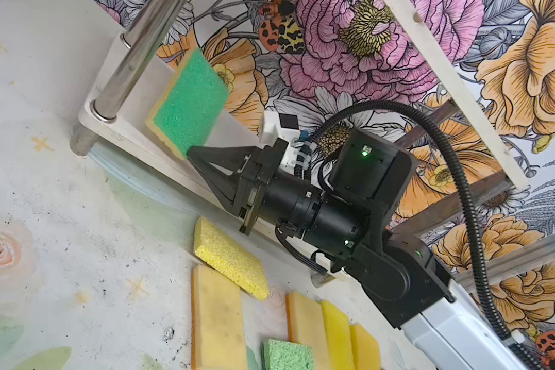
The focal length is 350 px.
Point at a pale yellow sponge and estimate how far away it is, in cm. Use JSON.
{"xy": [221, 253], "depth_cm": 45.9}
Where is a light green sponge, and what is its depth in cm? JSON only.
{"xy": [183, 115], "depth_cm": 39.7}
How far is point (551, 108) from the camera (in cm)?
67.9
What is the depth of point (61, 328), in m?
0.312
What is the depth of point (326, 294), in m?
0.661
